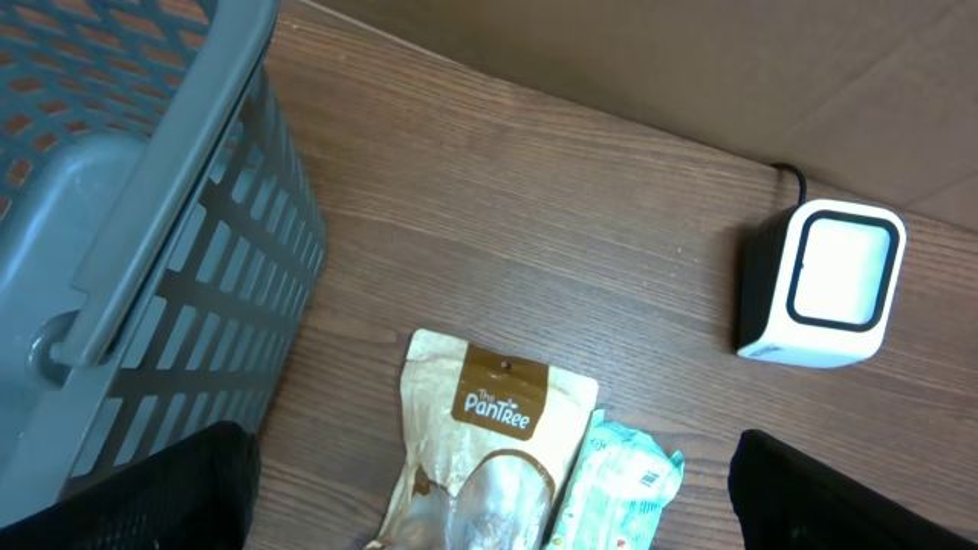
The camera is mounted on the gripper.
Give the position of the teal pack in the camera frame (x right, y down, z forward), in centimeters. (10.3, 15.3, 37.3)
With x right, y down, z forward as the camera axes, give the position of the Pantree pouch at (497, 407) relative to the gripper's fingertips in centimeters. (0.6, 6.3, 27.3)
